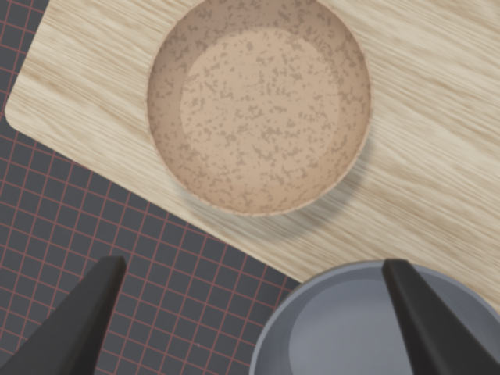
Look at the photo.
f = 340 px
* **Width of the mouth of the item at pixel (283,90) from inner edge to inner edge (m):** 0.113 m
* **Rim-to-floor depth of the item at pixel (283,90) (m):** 0.020 m
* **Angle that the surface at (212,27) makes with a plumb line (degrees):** 38 deg
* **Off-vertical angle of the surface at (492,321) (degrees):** 11 deg
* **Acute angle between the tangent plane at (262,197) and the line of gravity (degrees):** 38 deg
